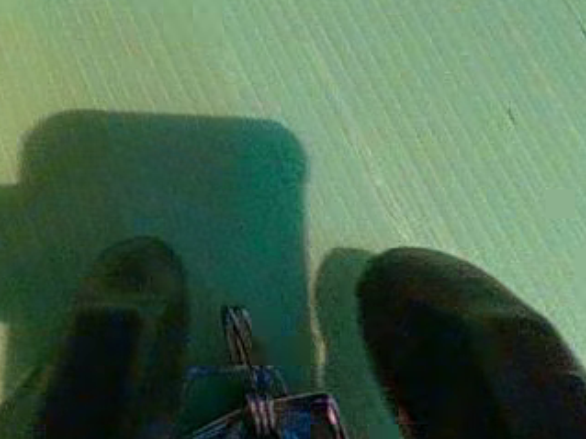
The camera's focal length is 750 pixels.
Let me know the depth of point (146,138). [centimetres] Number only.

12.3

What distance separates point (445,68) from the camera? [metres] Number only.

0.137

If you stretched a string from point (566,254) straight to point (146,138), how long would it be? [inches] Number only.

2.8

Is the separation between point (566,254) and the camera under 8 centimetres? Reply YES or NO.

NO

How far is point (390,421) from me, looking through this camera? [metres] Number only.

0.111

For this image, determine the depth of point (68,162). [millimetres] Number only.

120

